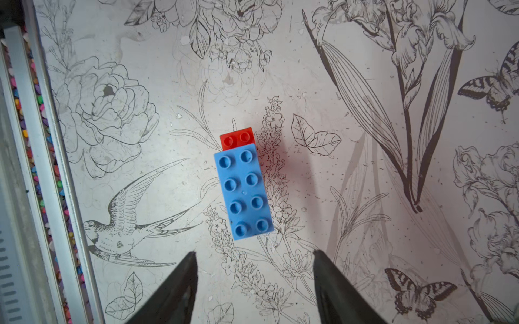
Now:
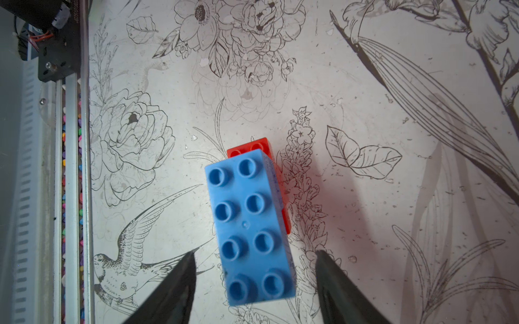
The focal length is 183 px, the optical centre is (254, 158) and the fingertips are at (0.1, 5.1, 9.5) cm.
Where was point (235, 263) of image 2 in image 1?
[238, 215]
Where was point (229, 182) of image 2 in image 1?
[232, 165]
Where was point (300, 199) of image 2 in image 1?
[271, 169]
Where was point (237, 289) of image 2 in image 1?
[240, 230]
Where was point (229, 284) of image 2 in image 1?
[234, 228]
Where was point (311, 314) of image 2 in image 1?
[275, 246]
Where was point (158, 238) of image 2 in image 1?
[150, 204]
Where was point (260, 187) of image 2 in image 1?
[255, 169]
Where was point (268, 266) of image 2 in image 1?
[259, 215]
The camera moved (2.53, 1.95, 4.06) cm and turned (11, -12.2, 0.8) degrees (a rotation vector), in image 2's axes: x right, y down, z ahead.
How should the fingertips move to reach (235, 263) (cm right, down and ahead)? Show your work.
In image 1: (238, 215)
Lens distortion: small
Corrected for the turn = (238, 215) rotated by (-11, 12.2, -0.8) degrees = (279, 257)
Parallax in x = 279 − 235 = 44 px
Pixels from centre = 279 − 254 = 25 px
Depth = (focal length × move right − pixels from centre × move ahead) ÷ parallax = (183 × 2.53 − 25 × 4.06) ÷ 44 = (462.99 − 101.5) ÷ 44 = 361.49 ÷ 44 = 8.2 cm
Right of the camera ≈ -0.9 cm
Down from the camera ≈ 4.4 cm
From the fingertips = (right, down, depth) − fingertips = (-0.9, 4.4, 8.2) − (0.1, 5.1, 9.5) = (-1.0, -0.7, -1.3) cm
Would closing now pinch that exact spot? maybe
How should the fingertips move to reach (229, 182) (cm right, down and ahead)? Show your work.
In image 1: (232, 165)
Lens distortion: small
Corrected for the turn = (232, 165) rotated by (-11, 12.2, -0.8) degrees = (272, 201)
Parallax in x = 272 − 229 = 43 px
Pixels from centre = 272 − 254 = 18 px
Depth = (focal length × move right − pixels from centre × move ahead) ÷ parallax = (183 × 2.53 − 18 × 4.06) ÷ 43 = (462.99 − 73.08) ÷ 43 = 389.91 ÷ 43 = 9.1 cm
Right of the camera = (x − centre x) × depth ÷ focal length = (229 − 254) × 9.1 ÷ 183 = -1.2 cm
Down from the camera = (y − centre y) × depth ÷ focal length = (182 − 158) × 9.1 ÷ 183 = 1.2 cm
From the fingertips = (right, down, depth) − fingertips = (-1.2, 1.2, 9.1) − (0.1, 5.1, 9.5) = (-1.3, -3.9, -0.4) cm
Would closing now pinch that exact spot? no
